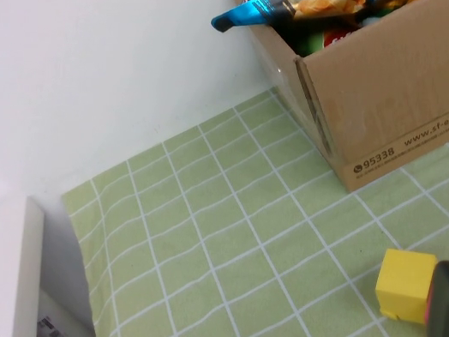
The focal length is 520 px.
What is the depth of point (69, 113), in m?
0.581
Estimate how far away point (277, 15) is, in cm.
41.5
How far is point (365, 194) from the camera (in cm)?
47.4
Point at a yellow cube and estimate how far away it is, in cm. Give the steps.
Pixel: (404, 278)
Edges: (397, 318), (411, 251)
Apparent size = sqrt((411 - 397)^2 + (318 - 251)^2) = 68 px
Real size: about 5.0 cm
Distance from the camera = focal length * real size / apparent size = 520 * 5.0 / 68 = 38.2 cm
